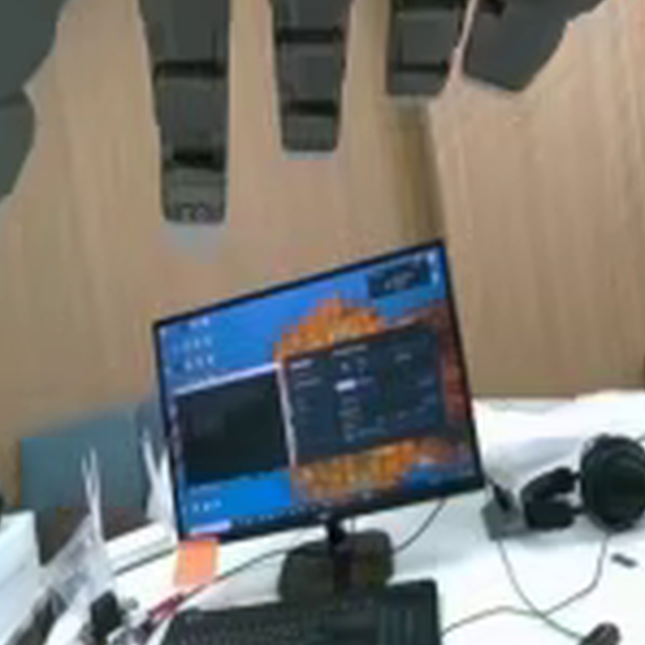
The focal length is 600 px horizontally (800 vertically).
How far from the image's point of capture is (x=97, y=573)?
1.143 metres

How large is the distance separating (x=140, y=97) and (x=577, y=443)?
2.279 meters

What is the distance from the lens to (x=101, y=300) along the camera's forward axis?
275.8cm

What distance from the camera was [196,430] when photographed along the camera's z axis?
1102 mm

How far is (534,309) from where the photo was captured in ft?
8.623

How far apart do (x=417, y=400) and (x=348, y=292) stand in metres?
0.187

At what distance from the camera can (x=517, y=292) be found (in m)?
2.624

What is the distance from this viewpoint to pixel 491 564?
100.7cm

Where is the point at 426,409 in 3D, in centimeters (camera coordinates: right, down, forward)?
(17.7, 11.2, 105.0)

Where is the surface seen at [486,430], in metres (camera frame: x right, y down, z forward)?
(0.300, 0.149, 1.125)

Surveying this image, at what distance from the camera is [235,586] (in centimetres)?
111.9

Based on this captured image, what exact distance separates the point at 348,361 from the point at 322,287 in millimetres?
110

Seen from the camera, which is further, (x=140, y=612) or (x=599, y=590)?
(x=140, y=612)

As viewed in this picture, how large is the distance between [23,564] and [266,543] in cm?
52.6

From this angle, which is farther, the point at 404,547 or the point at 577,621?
the point at 404,547

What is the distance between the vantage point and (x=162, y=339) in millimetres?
1119

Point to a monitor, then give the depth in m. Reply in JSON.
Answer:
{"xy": [322, 396], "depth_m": 1.074}
